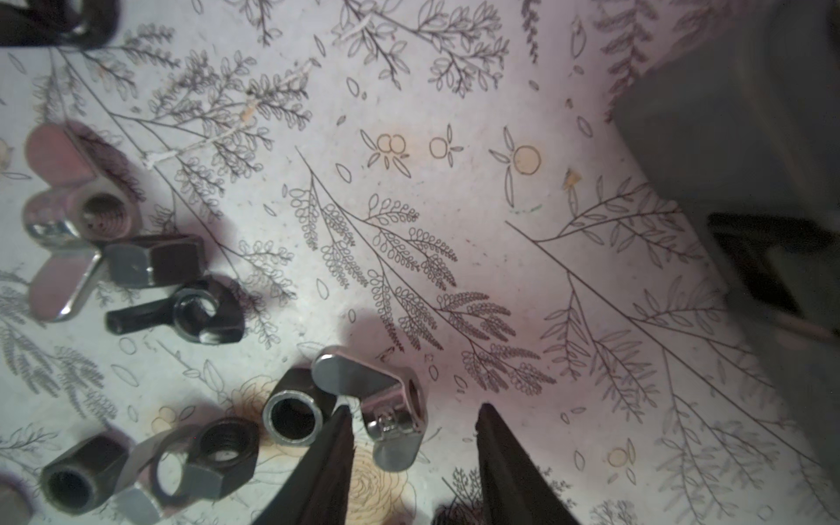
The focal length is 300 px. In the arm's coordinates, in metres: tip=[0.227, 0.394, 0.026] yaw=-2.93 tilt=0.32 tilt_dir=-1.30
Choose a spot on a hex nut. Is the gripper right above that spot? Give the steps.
Hex nut: pixel (293, 418)
Where the gripper would land: (412, 424)
Offset right in the picture ≈ -0.040 m
Offset up in the picture ≈ -0.003 m
Picture right, in the arm's axes = (cos(yaw), sin(yaw)) = (cos(-2.93), sin(-2.93)) = (-0.978, -0.210)
Picture up, in the arm's axes = (-sin(yaw), cos(yaw)) = (0.210, -0.978)
Move = offset right * picture right + offset up * picture up = -0.040 * (-0.978, -0.210) + (-0.003) * (0.210, -0.978) = (0.038, 0.011) m
Goal = tip + move = (0.227, 0.394) + (0.038, 0.011) = (0.265, 0.405) m
Distance to move = sqrt(0.038^2 + 0.011^2) = 0.040 m
Lined up (within 0.02 m)? 0.040 >= 0.02, so no
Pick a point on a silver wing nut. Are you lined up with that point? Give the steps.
Silver wing nut: pixel (377, 395)
Where the gripper would land: (412, 424)
Offset right in the picture ≈ -0.011 m
Offset up in the picture ≈ 0.010 m
Picture right, in the arm's axes = (cos(yaw), sin(yaw)) = (cos(-2.93), sin(-2.93)) = (-0.978, -0.210)
Picture up, in the arm's axes = (-sin(yaw), cos(yaw)) = (0.210, -0.978)
Move = offset right * picture right + offset up * picture up = -0.011 * (-0.978, -0.210) + 0.010 * (0.210, -0.978) = (0.013, -0.007) m
Goal = tip + move = (0.227, 0.394) + (0.013, -0.007) = (0.240, 0.387) m
Distance to move = sqrt(0.013^2 + (-0.007)^2) = 0.015 m
Lined up (within 0.02 m)? 0.015 < 0.02, so yes
